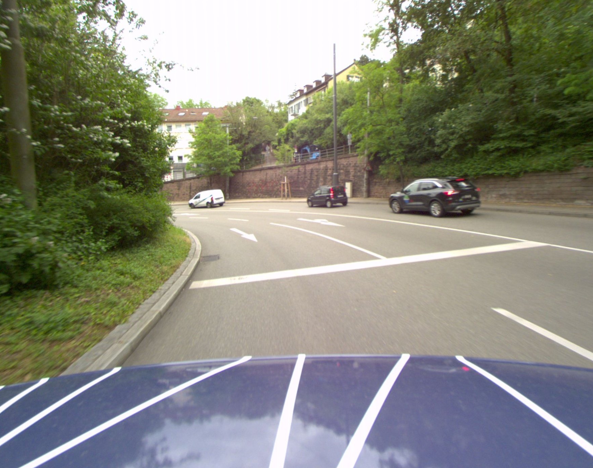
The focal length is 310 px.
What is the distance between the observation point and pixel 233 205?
3253 centimetres

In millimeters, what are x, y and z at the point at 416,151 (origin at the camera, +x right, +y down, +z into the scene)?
(8969, -6230, 22353)

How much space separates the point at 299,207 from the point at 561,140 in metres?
16.5

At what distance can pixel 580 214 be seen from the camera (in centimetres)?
1085

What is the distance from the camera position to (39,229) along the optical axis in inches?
174

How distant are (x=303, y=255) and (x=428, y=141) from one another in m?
16.9

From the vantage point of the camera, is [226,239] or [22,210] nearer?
[22,210]

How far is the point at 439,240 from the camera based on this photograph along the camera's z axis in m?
8.82

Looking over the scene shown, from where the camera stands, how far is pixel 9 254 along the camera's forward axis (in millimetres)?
3995

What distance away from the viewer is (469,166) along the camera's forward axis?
58.9 ft

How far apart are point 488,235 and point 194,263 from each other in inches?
327

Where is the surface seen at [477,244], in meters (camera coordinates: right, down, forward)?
(4.62, 0.26, 7.86)

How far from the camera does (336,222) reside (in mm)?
14850

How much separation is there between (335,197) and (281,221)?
510cm

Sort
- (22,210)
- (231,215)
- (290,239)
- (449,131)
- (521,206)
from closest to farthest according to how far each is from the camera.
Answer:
(22,210), (290,239), (521,206), (449,131), (231,215)

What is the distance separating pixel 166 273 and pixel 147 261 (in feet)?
3.20

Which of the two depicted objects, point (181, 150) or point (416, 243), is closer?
point (416, 243)

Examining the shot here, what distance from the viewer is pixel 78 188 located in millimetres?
6245

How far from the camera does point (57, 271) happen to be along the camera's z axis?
4.04m

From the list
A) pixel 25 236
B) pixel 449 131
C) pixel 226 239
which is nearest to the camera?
pixel 25 236

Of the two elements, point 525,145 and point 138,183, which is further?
point 525,145

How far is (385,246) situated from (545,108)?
1236cm

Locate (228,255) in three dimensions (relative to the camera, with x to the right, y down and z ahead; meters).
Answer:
(-2.03, 0.59, 9.33)
